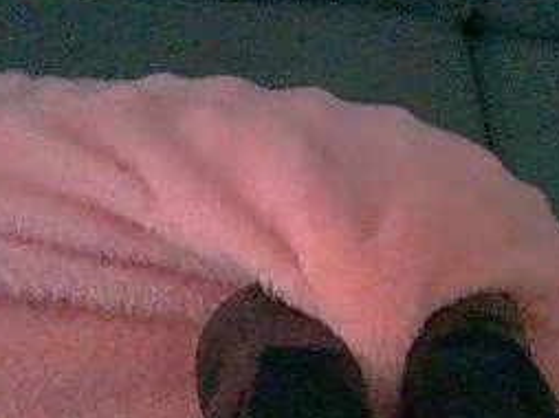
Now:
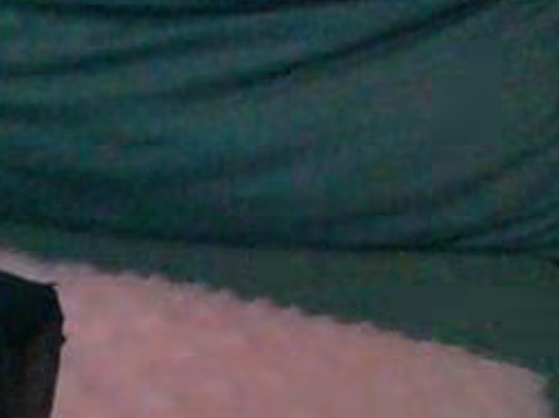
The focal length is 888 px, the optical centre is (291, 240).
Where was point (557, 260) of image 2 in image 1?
[456, 22]
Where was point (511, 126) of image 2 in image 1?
out of view
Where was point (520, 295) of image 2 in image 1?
[410, 54]
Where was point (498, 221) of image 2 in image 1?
out of view
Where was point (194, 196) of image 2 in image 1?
out of view
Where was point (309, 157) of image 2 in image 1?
out of view
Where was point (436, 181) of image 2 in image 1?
out of view
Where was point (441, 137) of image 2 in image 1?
out of view
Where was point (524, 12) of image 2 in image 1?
out of view
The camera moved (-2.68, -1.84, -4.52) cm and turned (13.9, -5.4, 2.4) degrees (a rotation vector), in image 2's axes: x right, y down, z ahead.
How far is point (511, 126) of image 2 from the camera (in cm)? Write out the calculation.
Same point in image 1: out of view, so can't triangulate
Estimated depth ≈ 51.8 cm
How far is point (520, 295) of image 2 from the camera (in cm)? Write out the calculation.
Same point in image 1: (410, 54)
Lens distortion: small
Without the rotation = (410, 54) rotated by (-13.9, 5.4, -2.4) degrees = (490, 264)
Shift in y = 264 - 295 = -31 px
Pixels from centre = 264 - 240 = 24 px
Depth = (focal length * move down - pixels from centre * move ahead) / shift = (888 * (-1.84) - 24 * (-4.52)) / (-31) = (-1633.92 - (-108.48)) / (-31) = -1525.44 / (-31) = 49.2 cm
